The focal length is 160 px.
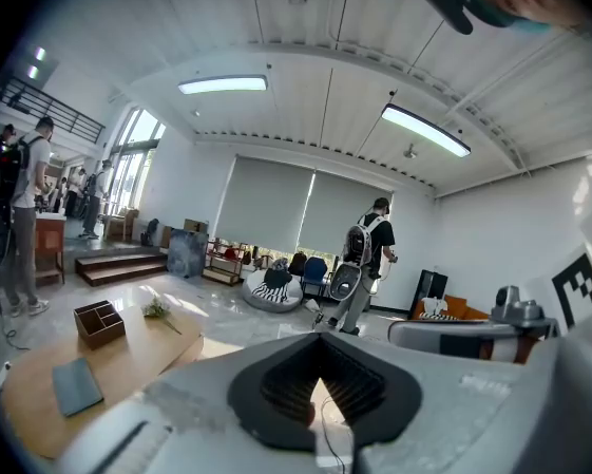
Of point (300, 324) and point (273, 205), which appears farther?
point (273, 205)

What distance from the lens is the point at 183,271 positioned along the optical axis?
96.34 inches

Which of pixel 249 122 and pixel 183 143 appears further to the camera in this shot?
pixel 183 143

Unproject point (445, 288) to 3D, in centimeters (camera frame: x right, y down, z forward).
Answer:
(263.4, 87.4, 199.4)

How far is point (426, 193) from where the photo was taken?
8.865 feet

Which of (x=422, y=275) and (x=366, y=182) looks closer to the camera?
(x=422, y=275)

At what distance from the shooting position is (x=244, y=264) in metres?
2.952

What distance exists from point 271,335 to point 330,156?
9.919 ft

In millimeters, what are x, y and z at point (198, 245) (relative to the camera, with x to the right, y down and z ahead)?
(-1739, 125, 2668)

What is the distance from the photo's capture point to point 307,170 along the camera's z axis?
3142 mm

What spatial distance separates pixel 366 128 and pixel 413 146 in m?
0.758

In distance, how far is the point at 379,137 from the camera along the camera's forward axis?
2.041 meters

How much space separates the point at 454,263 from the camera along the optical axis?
196.1 centimetres

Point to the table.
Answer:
(130, 362)

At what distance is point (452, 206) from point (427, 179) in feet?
2.395

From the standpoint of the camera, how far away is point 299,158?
10.034ft

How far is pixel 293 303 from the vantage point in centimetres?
215.4

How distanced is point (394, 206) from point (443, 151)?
1.409m

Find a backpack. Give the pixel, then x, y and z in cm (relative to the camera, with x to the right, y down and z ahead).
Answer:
[364,259], at (72.0, 22.9, 156.1)
